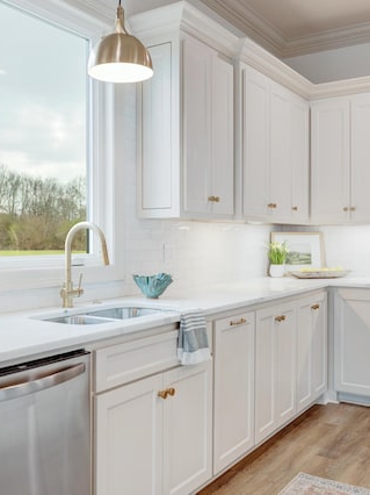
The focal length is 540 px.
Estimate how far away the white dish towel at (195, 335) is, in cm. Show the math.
Edge pixels: (189, 312), (194, 364)
Real size ≈ 23.5 cm
Size in pixels = sqrt((194 - 189)^2 + (364 - 312)^2) = 52 px
Depth = focal length * real size / size in pixels = 540 * 23.5 / 52 = 244.0 cm
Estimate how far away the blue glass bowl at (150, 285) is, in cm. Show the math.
Edge pixels: (133, 281), (173, 278)
Real size ≈ 22.0 cm
Size in pixels = sqrt((173 - 133)^2 + (281 - 278)^2) = 40 px
Depth = focal length * real size / size in pixels = 540 * 22.0 / 40 = 297.0 cm
